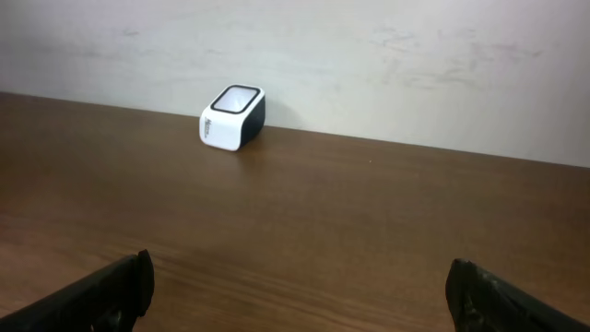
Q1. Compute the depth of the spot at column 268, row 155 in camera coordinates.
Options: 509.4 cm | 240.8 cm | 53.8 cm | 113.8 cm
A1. 53.8 cm

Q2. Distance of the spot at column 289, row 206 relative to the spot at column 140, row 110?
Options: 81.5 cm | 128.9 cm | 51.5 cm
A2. 51.5 cm

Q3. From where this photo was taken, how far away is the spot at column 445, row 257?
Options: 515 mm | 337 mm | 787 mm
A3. 337 mm

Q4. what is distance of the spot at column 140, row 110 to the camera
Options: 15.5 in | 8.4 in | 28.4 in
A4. 28.4 in

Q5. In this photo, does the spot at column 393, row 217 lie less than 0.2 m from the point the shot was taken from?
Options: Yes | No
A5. No

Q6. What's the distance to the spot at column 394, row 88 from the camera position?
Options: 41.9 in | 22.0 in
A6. 22.0 in

